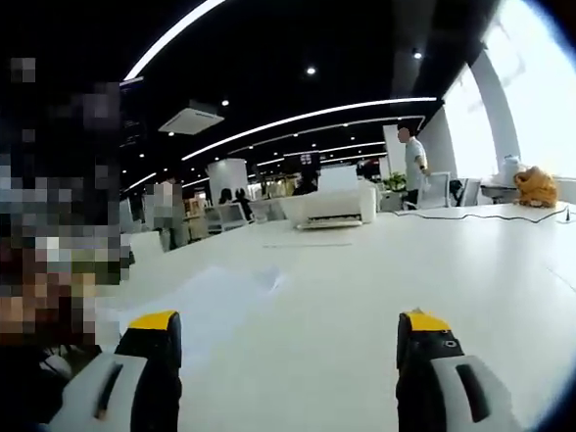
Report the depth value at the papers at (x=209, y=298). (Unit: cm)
33.1
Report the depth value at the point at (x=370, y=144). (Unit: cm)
543.2
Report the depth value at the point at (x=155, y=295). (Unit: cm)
35.0
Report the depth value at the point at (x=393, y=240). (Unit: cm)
51.8
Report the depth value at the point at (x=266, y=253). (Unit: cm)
59.3
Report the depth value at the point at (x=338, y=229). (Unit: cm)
77.7
